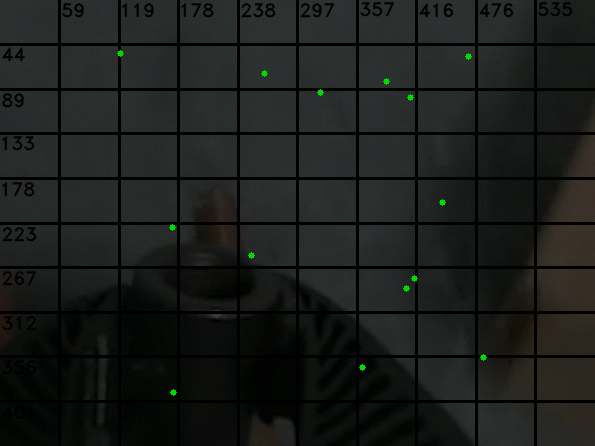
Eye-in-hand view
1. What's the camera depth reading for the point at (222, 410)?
119 mm
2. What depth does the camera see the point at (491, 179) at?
235 mm
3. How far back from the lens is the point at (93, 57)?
249 mm
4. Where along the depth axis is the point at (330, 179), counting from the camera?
231 mm
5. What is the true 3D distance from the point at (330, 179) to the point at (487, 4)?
85 mm
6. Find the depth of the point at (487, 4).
273 mm
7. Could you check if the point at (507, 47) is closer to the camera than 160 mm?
no
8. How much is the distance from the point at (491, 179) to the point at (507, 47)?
50 mm
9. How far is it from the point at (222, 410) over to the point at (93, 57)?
155 mm
